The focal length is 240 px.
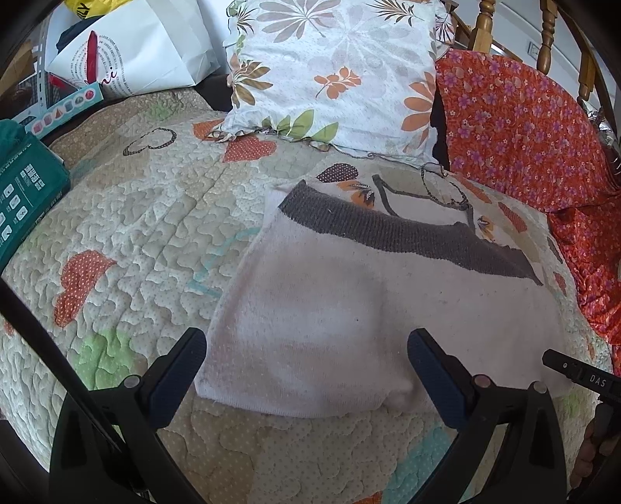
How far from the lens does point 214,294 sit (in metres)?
0.191

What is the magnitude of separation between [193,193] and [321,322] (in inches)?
8.61

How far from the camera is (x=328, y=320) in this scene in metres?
0.171

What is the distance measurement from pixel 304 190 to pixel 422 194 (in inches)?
8.27

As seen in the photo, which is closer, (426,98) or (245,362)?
(245,362)

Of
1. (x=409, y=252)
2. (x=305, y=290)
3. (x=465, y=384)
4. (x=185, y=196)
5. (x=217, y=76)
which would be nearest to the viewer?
(x=465, y=384)

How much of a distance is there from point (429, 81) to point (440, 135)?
0.153 meters

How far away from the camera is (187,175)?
28.2 cm

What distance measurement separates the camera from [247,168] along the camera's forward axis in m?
0.318

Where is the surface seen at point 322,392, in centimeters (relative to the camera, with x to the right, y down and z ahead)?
(1.0, 8.9, 14.2)

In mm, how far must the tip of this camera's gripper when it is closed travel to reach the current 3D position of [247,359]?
53

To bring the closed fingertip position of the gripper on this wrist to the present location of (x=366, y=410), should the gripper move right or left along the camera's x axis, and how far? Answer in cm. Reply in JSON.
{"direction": "right", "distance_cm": 4.1}

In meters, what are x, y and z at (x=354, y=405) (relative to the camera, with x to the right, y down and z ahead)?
(0.032, 0.098, 0.137)

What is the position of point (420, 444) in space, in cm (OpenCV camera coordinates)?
(8.4, 13.7, 12.3)

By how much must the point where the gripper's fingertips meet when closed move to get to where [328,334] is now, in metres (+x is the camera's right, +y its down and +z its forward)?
(0.015, 0.019, 0.034)

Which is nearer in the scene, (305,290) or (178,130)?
(305,290)

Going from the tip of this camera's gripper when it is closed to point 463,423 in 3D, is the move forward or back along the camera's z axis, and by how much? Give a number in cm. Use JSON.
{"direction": "back", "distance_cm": 7.9}

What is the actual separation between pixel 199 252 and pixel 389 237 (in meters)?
0.187

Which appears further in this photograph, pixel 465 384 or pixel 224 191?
pixel 224 191

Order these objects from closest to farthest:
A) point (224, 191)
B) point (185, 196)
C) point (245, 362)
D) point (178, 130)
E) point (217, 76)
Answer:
point (245, 362), point (185, 196), point (224, 191), point (178, 130), point (217, 76)

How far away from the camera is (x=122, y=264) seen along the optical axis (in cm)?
17.9

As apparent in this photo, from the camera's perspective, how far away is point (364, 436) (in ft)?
0.421

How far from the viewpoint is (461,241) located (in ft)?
0.747

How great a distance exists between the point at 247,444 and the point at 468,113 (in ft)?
2.129

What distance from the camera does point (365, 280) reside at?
7.69 inches

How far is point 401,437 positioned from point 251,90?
0.524 m

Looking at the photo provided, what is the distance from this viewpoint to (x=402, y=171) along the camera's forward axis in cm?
37.7
